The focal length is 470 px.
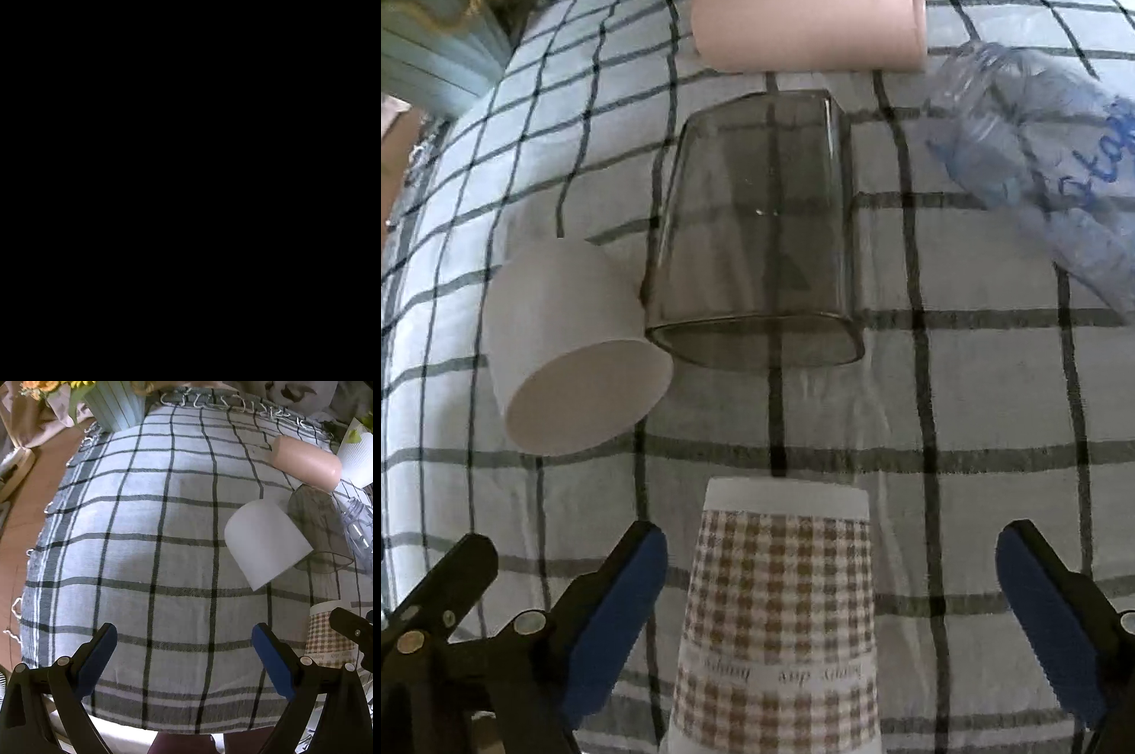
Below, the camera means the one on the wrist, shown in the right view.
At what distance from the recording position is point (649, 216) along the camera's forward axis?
21.7 cm

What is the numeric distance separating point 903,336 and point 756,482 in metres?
0.083

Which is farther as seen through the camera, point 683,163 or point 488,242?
point 488,242

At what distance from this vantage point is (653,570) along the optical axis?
102mm

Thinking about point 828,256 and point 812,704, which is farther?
point 828,256

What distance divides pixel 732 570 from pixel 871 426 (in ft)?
0.251

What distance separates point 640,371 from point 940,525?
12.2cm

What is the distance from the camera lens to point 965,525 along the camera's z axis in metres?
0.148

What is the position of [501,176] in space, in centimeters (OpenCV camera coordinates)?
(-18.3, -13.9, 27.1)

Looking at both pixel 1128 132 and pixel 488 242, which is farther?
pixel 488 242

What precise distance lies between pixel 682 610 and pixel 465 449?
158 millimetres

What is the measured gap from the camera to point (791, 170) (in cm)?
13.9

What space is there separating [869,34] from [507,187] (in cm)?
23.9

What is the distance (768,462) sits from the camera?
175mm

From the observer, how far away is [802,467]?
171 mm

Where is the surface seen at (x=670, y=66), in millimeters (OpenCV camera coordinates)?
(-61, -193, 244)

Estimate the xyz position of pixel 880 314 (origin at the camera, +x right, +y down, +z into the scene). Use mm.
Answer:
(46, -24, 174)

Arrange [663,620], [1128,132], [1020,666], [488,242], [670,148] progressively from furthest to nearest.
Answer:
[488,242]
[670,148]
[663,620]
[1020,666]
[1128,132]

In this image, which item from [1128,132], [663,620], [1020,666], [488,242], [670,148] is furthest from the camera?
[488,242]

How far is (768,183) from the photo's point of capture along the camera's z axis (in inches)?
5.48

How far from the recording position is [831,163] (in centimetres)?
14.0

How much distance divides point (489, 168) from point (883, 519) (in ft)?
1.122

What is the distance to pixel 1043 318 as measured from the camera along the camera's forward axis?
0.504 feet
